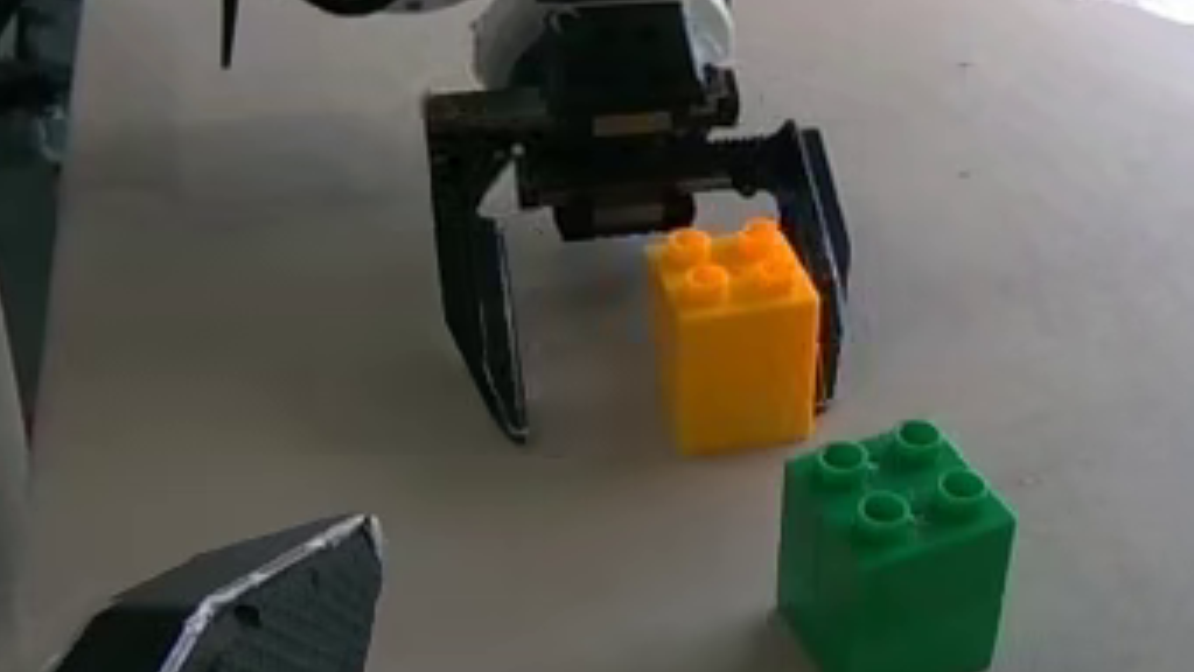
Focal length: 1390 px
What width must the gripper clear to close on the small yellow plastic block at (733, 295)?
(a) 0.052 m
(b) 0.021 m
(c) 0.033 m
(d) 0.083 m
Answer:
(c)
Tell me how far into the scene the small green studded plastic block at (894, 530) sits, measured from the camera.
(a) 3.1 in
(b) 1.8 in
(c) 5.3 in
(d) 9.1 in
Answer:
(d)
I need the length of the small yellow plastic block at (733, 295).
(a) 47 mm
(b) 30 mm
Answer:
(a)
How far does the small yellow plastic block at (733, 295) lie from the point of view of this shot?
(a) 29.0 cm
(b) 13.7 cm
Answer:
(a)
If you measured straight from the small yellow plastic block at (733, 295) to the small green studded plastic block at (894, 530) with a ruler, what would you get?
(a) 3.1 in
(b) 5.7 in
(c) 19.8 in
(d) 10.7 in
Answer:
(a)
